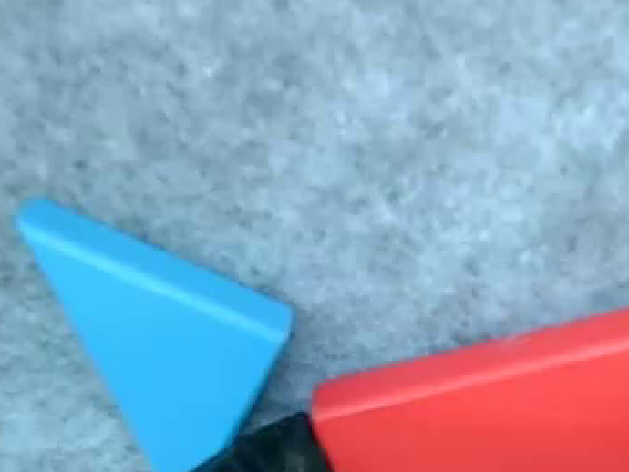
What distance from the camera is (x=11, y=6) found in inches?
3.82

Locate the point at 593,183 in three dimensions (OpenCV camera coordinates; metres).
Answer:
(0.033, -0.006, 0.097)

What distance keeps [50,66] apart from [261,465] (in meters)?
0.054

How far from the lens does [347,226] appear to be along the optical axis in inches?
4.03

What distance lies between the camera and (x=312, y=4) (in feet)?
0.306

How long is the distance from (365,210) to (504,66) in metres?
0.024

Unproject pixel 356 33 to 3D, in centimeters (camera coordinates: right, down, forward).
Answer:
(0.5, -2.3, 9.4)

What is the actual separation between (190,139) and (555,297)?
49mm

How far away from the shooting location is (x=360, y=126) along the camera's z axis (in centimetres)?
9.8

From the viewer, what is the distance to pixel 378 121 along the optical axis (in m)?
0.097

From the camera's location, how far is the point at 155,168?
0.102 metres

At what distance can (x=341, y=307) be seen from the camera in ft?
0.349

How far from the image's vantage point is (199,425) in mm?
104

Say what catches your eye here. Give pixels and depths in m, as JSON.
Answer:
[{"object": "light blue triangle", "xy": [164, 328], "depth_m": 0.100}, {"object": "red triangle", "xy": [575, 383], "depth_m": 0.094}]

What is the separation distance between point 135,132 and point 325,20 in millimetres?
26
